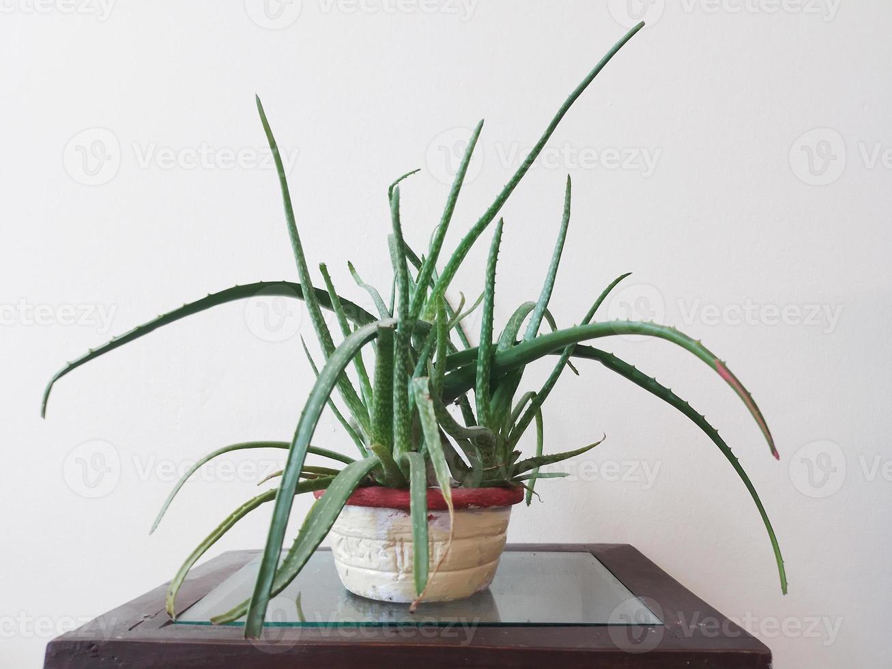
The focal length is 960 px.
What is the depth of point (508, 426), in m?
1.043
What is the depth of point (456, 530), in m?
0.970
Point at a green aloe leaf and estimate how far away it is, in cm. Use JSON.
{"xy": [305, 279], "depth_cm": 99.1}
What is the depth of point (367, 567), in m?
0.983
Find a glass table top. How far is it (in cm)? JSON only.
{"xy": [491, 607], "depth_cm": 98.1}
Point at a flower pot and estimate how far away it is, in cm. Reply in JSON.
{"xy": [391, 541], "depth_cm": 96.3}
